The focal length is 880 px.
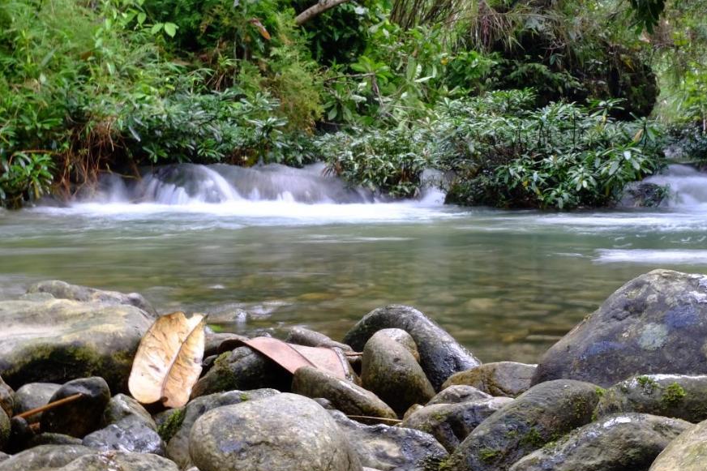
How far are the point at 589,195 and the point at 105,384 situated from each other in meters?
9.06

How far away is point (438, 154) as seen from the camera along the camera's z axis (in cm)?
1132

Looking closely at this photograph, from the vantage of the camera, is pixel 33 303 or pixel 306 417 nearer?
pixel 306 417

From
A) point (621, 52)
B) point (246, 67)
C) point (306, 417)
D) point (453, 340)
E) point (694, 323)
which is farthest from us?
point (621, 52)

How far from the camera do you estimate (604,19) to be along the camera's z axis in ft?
50.6

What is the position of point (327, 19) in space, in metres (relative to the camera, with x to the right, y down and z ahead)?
(-0.41, -3.39, 13.77)

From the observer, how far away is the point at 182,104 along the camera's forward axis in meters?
11.5

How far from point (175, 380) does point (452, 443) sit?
3.12 ft

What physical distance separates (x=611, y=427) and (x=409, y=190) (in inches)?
383

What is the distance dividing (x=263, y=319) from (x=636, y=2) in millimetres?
9410

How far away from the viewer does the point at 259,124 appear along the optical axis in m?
11.7

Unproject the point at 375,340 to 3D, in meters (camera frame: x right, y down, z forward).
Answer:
(0.08, 0.35, 3.01)

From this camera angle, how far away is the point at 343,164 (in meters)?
11.6

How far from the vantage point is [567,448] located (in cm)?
188

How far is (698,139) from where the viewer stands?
40.4ft

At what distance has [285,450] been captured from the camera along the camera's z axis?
1690mm

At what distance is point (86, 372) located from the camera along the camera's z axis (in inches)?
112

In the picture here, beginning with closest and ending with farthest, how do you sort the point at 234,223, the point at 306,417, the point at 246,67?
the point at 306,417 → the point at 234,223 → the point at 246,67

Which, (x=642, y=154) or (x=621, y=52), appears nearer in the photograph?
(x=642, y=154)

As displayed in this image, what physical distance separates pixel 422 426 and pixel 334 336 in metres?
1.51

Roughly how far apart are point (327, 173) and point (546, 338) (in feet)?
27.0

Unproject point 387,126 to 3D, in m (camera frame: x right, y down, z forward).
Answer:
(0.52, -1.64, 13.17)

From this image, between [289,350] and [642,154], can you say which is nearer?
[289,350]
